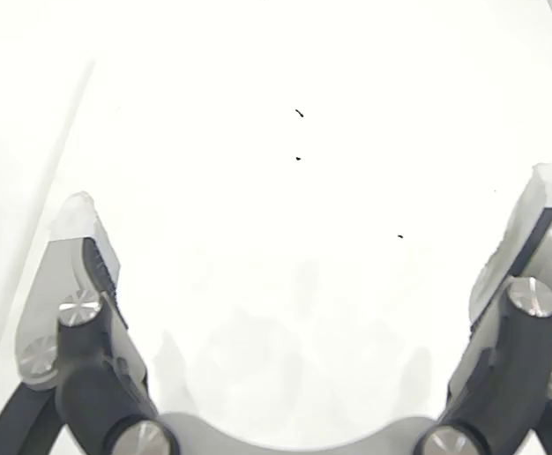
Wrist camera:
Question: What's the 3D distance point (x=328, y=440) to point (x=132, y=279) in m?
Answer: About 0.117 meters.

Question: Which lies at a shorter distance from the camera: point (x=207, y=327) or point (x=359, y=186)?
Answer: That's point (x=207, y=327).

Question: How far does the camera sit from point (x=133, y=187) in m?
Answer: Somewhere near 0.237 meters.

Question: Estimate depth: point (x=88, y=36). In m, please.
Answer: I'd say 0.292 meters.

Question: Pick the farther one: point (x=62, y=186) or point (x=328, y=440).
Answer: Point (x=62, y=186), by depth.

